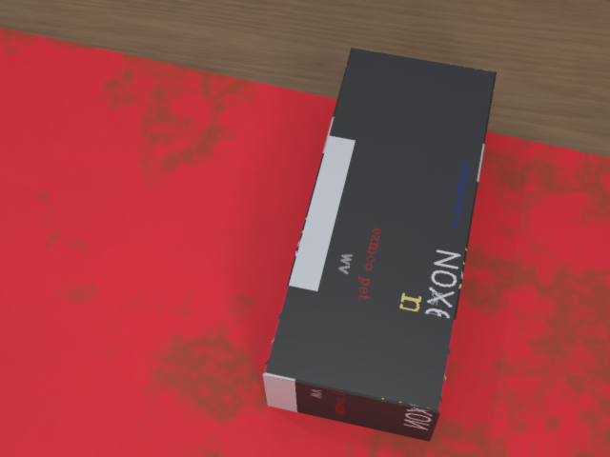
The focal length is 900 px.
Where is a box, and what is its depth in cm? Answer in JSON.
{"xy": [383, 248], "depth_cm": 36.5}
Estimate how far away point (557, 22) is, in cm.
47.6
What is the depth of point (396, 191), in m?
0.38
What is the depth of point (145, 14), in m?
0.48
